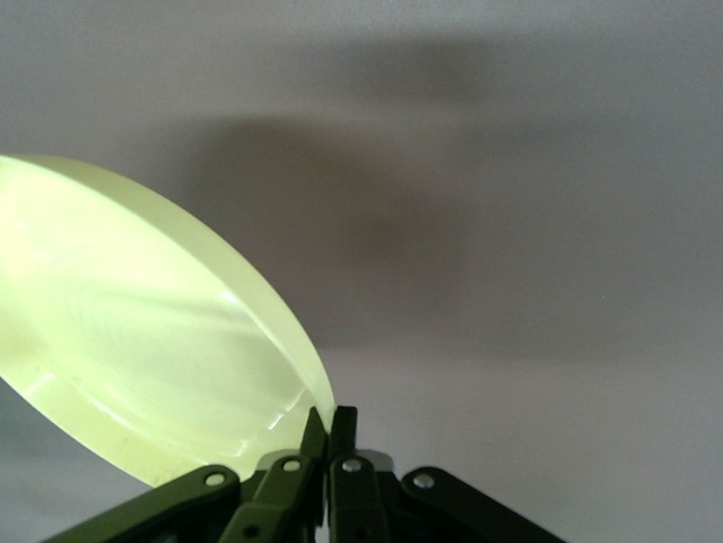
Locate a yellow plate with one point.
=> x=148, y=328
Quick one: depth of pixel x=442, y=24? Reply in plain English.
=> It's about 244 mm away.
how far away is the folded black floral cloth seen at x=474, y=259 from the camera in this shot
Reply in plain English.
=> There isn't a folded black floral cloth in this view.
